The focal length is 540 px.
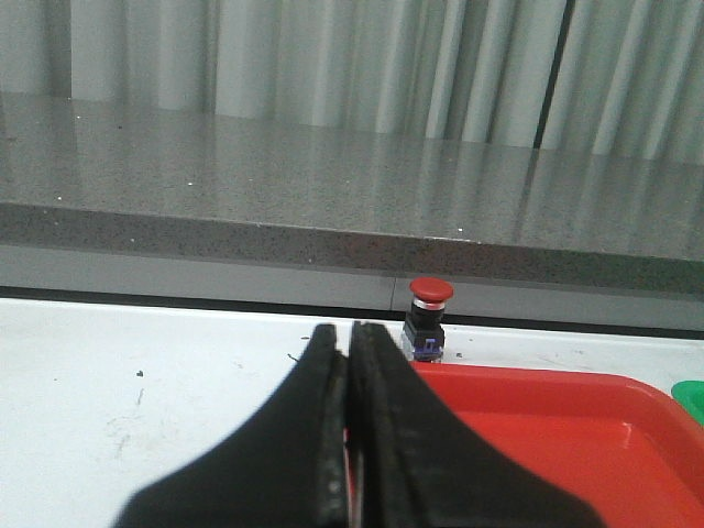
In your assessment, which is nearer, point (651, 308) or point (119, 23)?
point (651, 308)

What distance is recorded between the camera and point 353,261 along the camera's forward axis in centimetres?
52.8

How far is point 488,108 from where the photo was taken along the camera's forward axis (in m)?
1.14

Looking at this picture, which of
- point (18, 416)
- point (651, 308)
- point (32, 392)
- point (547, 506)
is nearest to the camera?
point (547, 506)

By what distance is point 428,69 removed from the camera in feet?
3.63

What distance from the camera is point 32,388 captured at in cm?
39.7

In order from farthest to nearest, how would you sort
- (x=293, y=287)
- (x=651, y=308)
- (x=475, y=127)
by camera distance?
(x=475, y=127)
(x=651, y=308)
(x=293, y=287)

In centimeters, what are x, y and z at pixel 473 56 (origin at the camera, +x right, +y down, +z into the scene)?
(24.7, -37.4, 110.8)

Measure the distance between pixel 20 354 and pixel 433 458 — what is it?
0.46 metres

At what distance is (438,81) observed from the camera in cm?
109.6

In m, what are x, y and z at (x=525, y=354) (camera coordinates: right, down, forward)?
(0.168, 0.112, 0.528)

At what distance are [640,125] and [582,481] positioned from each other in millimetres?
1027

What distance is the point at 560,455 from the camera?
0.39 metres

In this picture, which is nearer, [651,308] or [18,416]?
[18,416]

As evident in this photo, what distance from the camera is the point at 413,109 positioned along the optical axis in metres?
1.14

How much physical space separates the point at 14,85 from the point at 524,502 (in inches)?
47.64

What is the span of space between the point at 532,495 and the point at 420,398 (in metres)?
0.03

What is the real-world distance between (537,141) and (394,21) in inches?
16.00

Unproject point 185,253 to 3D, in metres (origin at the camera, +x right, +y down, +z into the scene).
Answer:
(-0.159, 0.013, 0.515)

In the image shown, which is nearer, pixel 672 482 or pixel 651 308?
pixel 672 482

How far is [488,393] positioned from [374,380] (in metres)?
0.36

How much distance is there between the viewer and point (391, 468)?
0.230 ft

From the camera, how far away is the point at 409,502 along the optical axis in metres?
0.06
